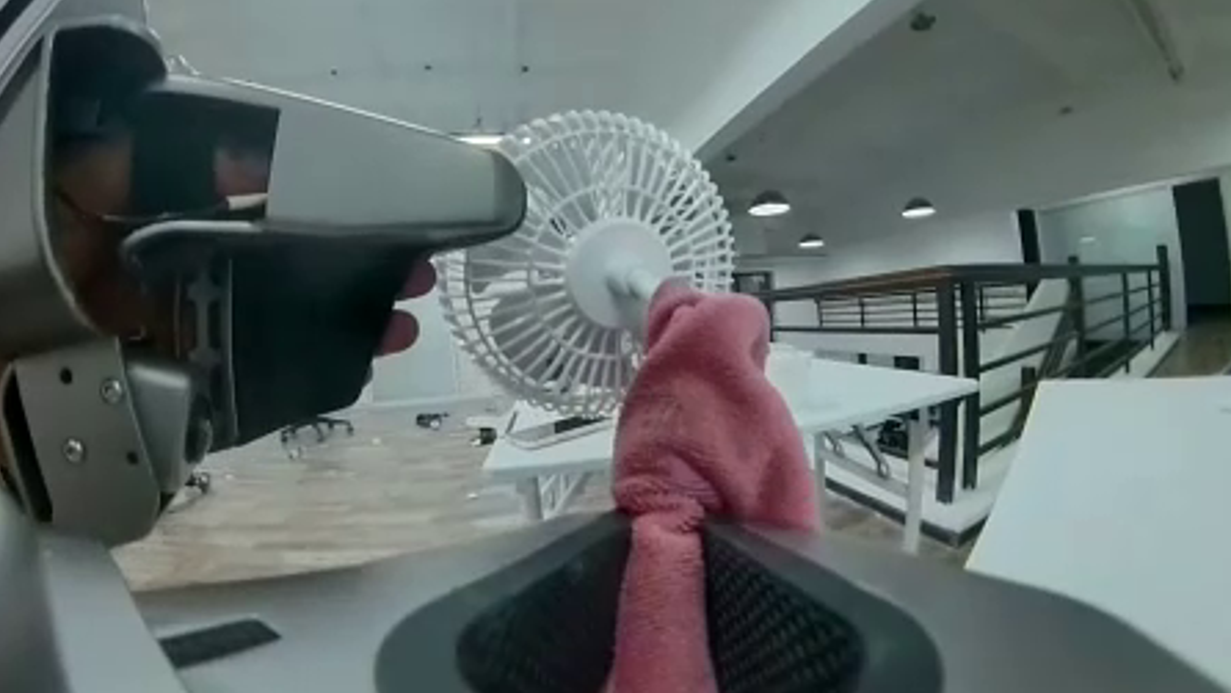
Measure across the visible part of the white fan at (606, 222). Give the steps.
Actual span ≈ 13.1 cm
Edge pixels: (478, 361), (677, 146)
Span in pixels = √((677 − 478)² + (361 − 146)²) = 293 px
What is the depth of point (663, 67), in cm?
355.2
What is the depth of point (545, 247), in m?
0.163
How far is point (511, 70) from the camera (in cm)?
402.3
